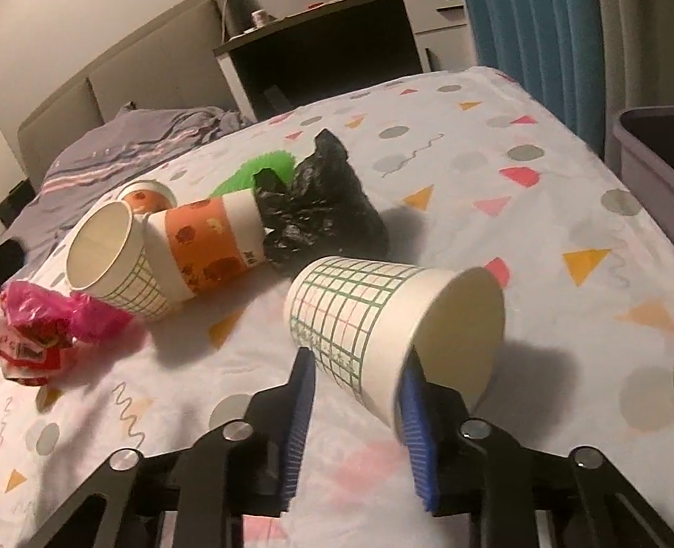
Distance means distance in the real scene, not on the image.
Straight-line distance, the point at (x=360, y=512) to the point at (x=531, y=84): 0.89 m.
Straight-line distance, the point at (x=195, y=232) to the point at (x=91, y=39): 2.32 m.
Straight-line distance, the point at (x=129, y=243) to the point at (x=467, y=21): 1.31 m.
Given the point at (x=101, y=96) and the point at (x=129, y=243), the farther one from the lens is the point at (x=101, y=96).
